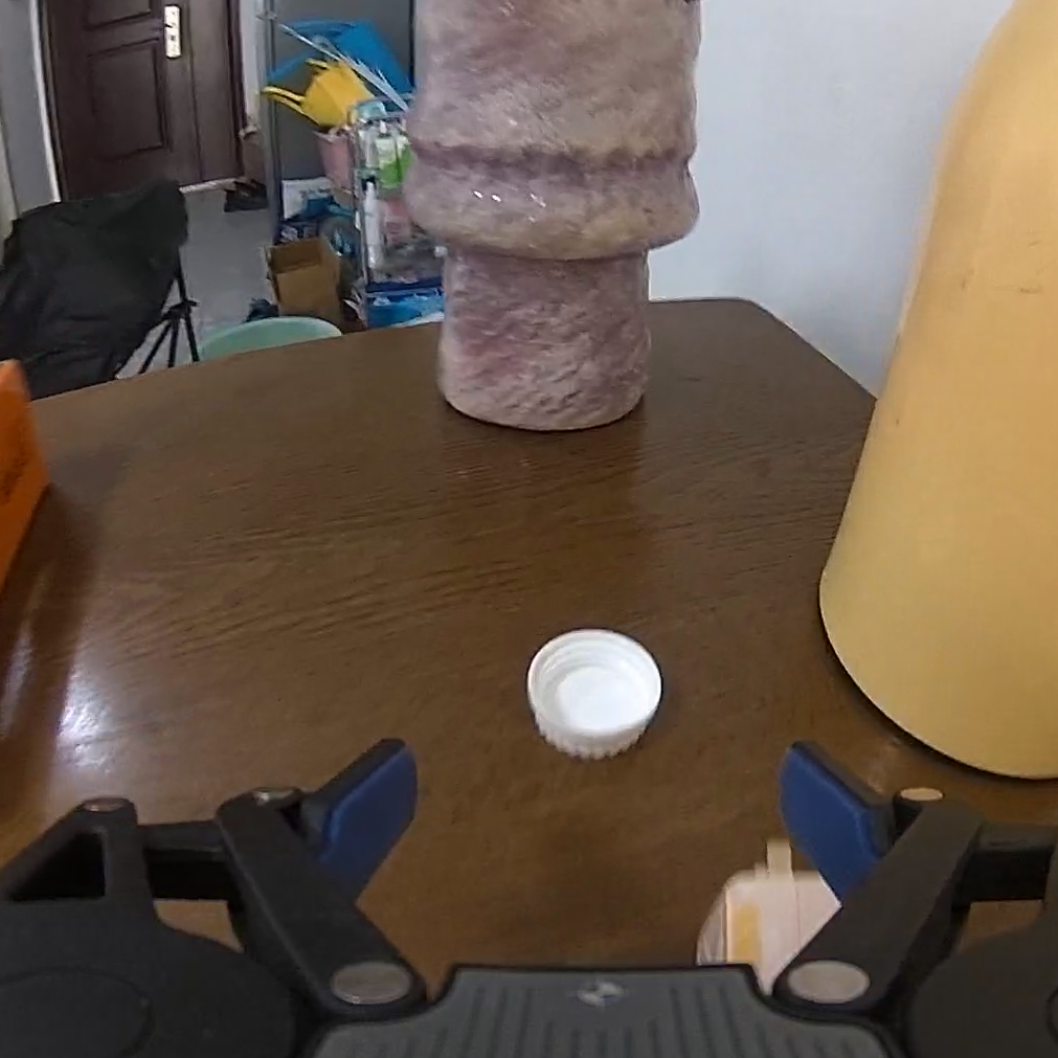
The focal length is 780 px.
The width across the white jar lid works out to 0.04 m.
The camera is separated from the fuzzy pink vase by 0.24 m.
